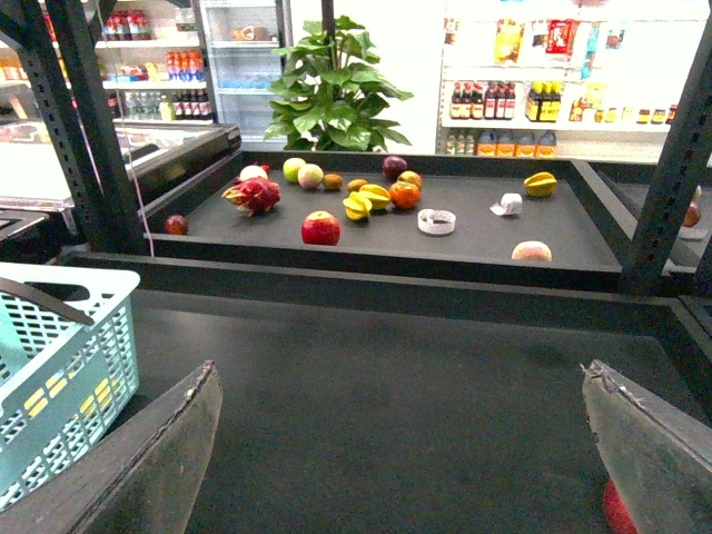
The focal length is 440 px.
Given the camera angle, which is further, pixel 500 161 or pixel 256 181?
pixel 500 161

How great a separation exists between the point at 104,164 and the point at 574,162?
1289mm

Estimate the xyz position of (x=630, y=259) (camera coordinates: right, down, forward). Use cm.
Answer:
(47.4, -2.2, 76.2)

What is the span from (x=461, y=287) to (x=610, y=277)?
0.291 metres

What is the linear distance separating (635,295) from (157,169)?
1146 millimetres

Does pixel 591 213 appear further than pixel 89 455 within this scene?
Yes

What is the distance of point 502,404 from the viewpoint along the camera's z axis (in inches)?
25.27

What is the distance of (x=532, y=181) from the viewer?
4.253 ft

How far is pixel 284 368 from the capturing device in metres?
0.714

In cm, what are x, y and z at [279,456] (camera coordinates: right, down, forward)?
(-10.0, 24.1, 57.6)

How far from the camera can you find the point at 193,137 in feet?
4.723

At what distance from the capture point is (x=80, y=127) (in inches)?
33.31

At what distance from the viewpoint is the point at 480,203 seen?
1279 mm

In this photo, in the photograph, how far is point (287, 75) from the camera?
2.306 meters

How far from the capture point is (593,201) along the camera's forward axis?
3.826 feet

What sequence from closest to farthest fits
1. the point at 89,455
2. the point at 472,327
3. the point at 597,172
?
the point at 89,455 → the point at 472,327 → the point at 597,172

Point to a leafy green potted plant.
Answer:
(335,94)

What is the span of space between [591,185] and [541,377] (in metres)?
0.748
